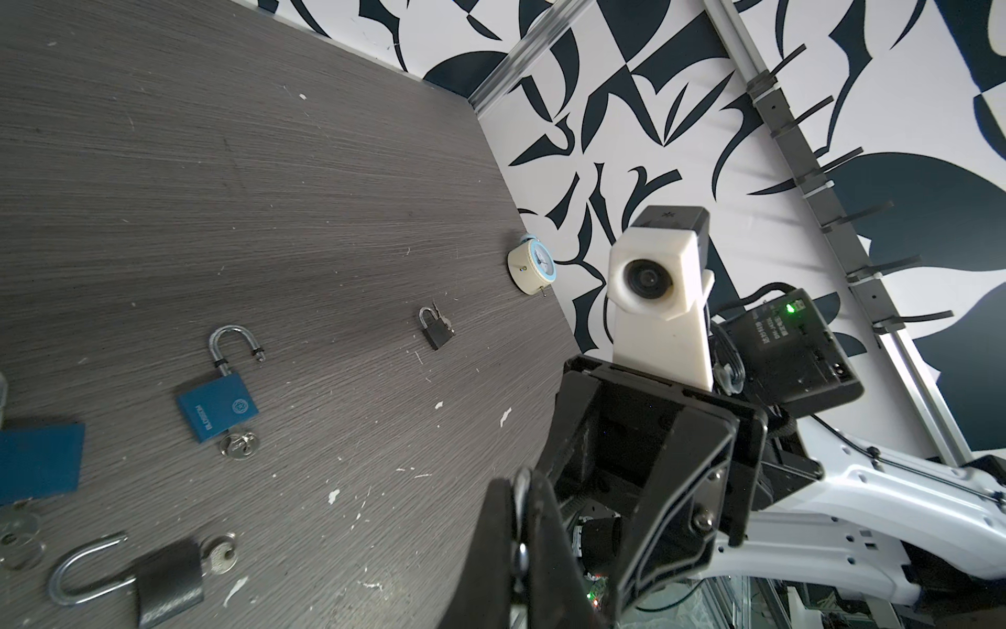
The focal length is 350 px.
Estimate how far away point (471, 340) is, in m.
0.50
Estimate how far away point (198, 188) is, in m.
0.31
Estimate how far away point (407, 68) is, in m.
0.65
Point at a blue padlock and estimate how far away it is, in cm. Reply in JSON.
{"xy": [218, 404], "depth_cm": 25.4}
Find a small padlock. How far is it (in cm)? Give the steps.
Pixel: (438, 331)
Edge pixels: (423, 307), (446, 342)
Size in the image = √((446 - 423)² + (342 - 307)²) = 42 px
Real size ≈ 5.3 cm
Distance = focal length × real size / size in the image = 350 × 5.3 / 42 = 44.2 cm
